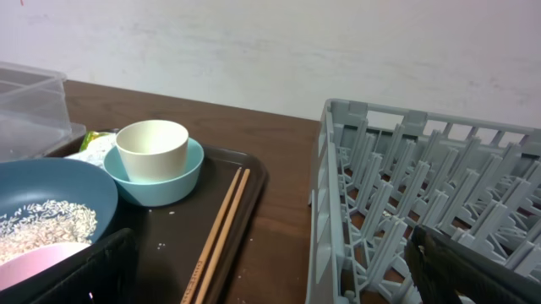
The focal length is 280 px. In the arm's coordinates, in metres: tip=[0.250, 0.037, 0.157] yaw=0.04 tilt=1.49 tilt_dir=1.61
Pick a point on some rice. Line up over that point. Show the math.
Rice: at (57, 222)
Going straight down, the gripper lands: below the picture
Offset right in the picture ≈ -0.214 m
Offset up in the picture ≈ 0.147 m
Picture right, in the arm's axes = (cos(yaw), sin(yaw)) = (cos(0.04), sin(0.04)) = (0.999, 0.040)
Picture up, in the arm's axes = (-sin(yaw), cos(yaw)) = (-0.040, 0.999)
Move = offset right * picture right + offset up * picture up = -0.214 * (0.999, 0.040) + 0.147 * (-0.040, 0.999) = (-0.220, 0.138) m
Goal = tip + move = (0.250, 0.037) + (-0.220, 0.138) = (0.030, 0.175) m
Length of the move = sqrt((-0.220)^2 + 0.138^2) = 0.260 m
Lined up before the move (within 0.02 m)? 0.260 >= 0.02, so no
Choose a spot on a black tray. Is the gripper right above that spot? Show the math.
Black tray: at (179, 229)
Going straight down, the gripper lands: below the picture
Offset right in the picture ≈ -0.089 m
Offset up in the picture ≈ 0.158 m
Picture right, in the arm's axes = (cos(yaw), sin(yaw)) = (cos(0.04), sin(0.04)) = (0.999, 0.040)
Picture up, in the arm's axes = (-sin(yaw), cos(yaw)) = (-0.040, 0.999)
Move = offset right * picture right + offset up * picture up = -0.089 * (0.999, 0.040) + 0.158 * (-0.040, 0.999) = (-0.095, 0.154) m
Goal = tip + move = (0.250, 0.037) + (-0.095, 0.154) = (0.155, 0.191) m
Length of the move = sqrt((-0.095)^2 + 0.154^2) = 0.181 m
Lined up (within 0.02 m)? 0.181 >= 0.02, so no
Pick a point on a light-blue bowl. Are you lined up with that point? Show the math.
Light-blue bowl: at (153, 194)
Going straight down, the gripper lands: below the picture
Offset right in the picture ≈ -0.118 m
Offset up in the picture ≈ 0.173 m
Picture right, in the arm's axes = (cos(yaw), sin(yaw)) = (cos(0.04), sin(0.04)) = (0.999, 0.040)
Picture up, in the arm's axes = (-sin(yaw), cos(yaw)) = (-0.040, 0.999)
Move = offset right * picture right + offset up * picture up = -0.118 * (0.999, 0.040) + 0.173 * (-0.040, 0.999) = (-0.125, 0.168) m
Goal = tip + move = (0.250, 0.037) + (-0.125, 0.168) = (0.125, 0.205) m
Length of the move = sqrt((-0.125)^2 + 0.168^2) = 0.209 m
Lined up (within 0.02 m)? 0.209 >= 0.02, so no
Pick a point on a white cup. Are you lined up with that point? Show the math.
White cup: at (153, 139)
Going straight down, the gripper lands: below the picture
Offset right in the picture ≈ -0.134 m
Offset up in the picture ≈ 0.228 m
Picture right, in the arm's axes = (cos(yaw), sin(yaw)) = (cos(0.04), sin(0.04)) = (0.999, 0.040)
Picture up, in the arm's axes = (-sin(yaw), cos(yaw)) = (-0.040, 0.999)
Move = offset right * picture right + offset up * picture up = -0.134 * (0.999, 0.040) + 0.228 * (-0.040, 0.999) = (-0.143, 0.222) m
Goal = tip + move = (0.250, 0.037) + (-0.143, 0.222) = (0.107, 0.259) m
Length of the move = sqrt((-0.143)^2 + 0.222^2) = 0.264 m
Lined up (within 0.02 m)? 0.264 >= 0.02, so no
